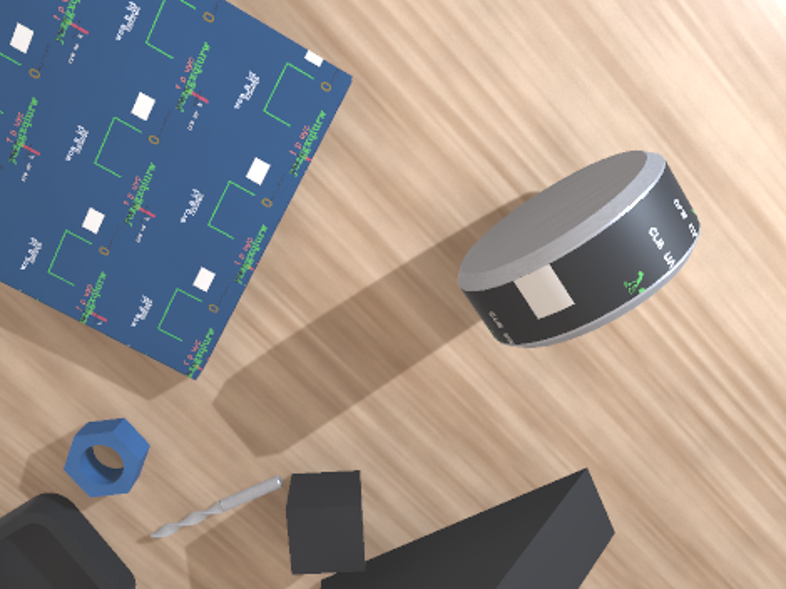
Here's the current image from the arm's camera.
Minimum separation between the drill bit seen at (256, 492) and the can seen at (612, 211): 12.9 centimetres
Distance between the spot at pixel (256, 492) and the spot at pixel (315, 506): 4.1 centimetres
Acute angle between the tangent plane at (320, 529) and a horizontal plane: 0°
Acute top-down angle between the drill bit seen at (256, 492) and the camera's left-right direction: 24°
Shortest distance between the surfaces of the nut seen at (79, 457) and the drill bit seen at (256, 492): 2.8 centimetres
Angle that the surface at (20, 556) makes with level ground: 0°
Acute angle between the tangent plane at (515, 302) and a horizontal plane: 46°
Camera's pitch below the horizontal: 78°
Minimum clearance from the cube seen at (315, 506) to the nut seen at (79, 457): 7.1 centimetres
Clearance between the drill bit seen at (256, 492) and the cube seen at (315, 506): 0.4 centimetres
